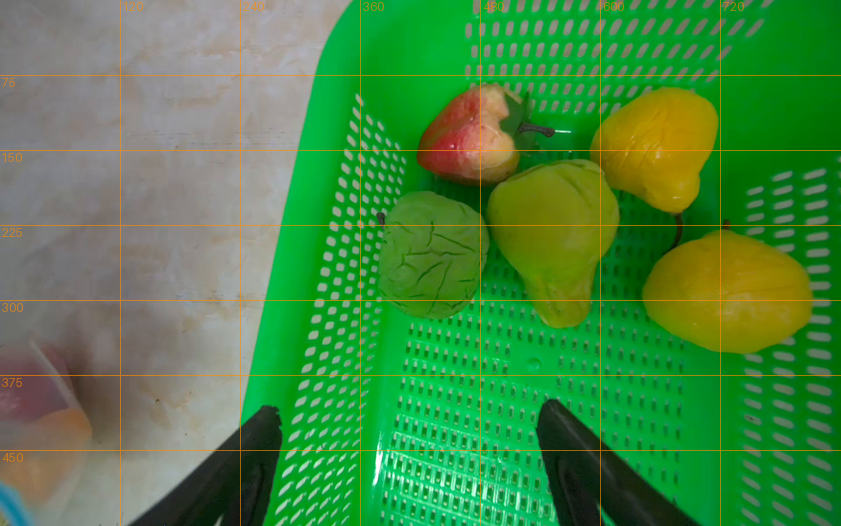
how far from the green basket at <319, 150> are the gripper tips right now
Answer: 11.2 cm
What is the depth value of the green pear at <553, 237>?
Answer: 14.2 cm
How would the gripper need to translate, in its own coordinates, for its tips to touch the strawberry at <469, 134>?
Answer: right 3.7 cm; up 6.6 cm; forward 11.7 cm
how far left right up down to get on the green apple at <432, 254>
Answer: right 1.3 cm; up 2.0 cm
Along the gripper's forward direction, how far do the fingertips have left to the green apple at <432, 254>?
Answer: 6.6 cm
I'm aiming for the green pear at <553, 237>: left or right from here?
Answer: right
